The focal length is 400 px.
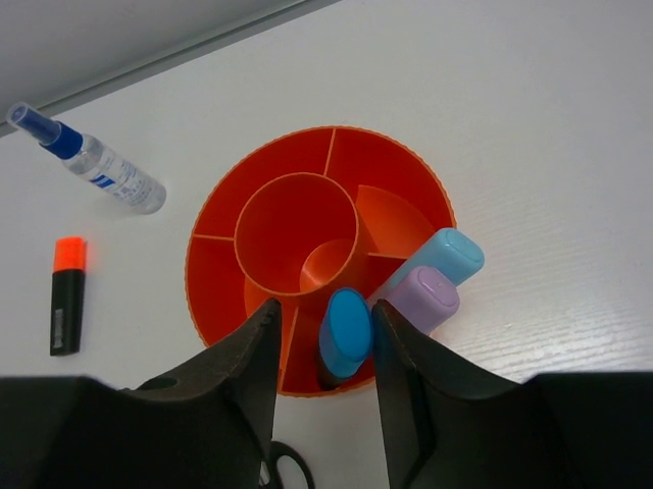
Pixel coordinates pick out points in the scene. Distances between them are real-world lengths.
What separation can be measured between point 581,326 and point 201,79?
39.6cm

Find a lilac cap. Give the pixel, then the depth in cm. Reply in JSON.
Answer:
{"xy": [421, 297], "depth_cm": 14.8}

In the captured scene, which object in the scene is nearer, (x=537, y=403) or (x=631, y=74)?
(x=537, y=403)

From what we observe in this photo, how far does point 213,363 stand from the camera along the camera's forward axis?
0.09 meters

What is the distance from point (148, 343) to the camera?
32.2 cm

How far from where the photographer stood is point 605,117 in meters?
0.29

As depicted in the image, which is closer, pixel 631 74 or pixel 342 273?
pixel 342 273

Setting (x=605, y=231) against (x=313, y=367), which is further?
(x=605, y=231)

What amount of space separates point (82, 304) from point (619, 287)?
0.41 m

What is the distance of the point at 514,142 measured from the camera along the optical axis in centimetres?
29.7

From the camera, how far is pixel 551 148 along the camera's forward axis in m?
0.29

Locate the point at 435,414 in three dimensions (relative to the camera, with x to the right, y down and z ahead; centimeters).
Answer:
(1.6, 2.6, 6.1)

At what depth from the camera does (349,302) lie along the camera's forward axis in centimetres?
14.1

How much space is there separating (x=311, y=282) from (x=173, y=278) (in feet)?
0.45

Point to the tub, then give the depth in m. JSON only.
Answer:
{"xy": [393, 173], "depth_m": 0.247}

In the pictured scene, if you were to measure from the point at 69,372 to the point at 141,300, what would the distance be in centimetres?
8.4

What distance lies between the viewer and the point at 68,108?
18.25 inches

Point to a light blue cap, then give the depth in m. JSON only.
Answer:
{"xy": [441, 260], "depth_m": 0.154}

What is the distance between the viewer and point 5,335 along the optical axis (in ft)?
1.19

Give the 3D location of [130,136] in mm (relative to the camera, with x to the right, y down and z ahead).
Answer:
(-205, -114, 406)
